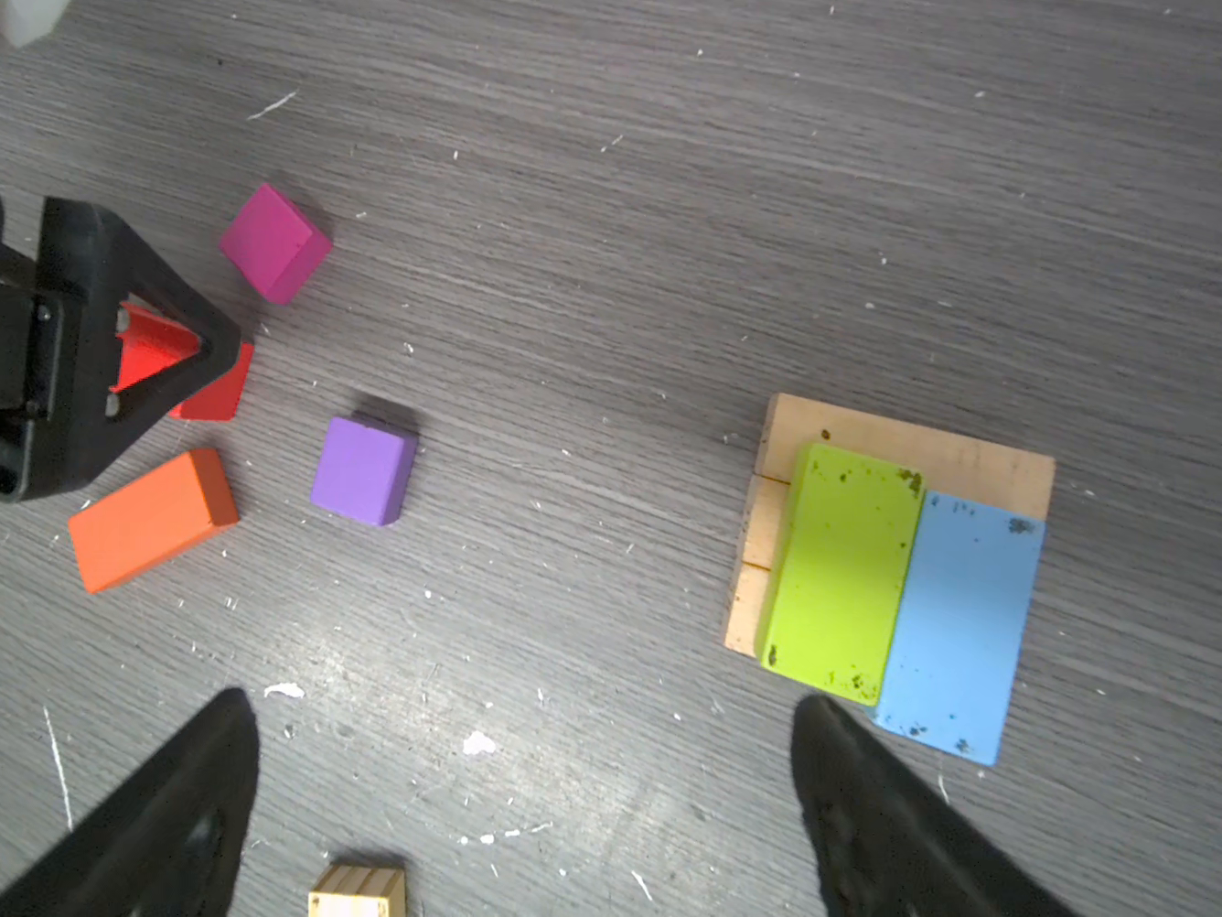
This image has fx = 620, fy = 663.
Question: As the camera sees it, on which side, left or right, is the light blue rectangular block near 979,544 free to be touched without a sideways swipe also catching the orange block near 174,507?
Answer: right

Question: Loading items starting from the right side of the image, is the orange block near 174,507 loaded after or before the light blue rectangular block near 979,544?
Answer: after

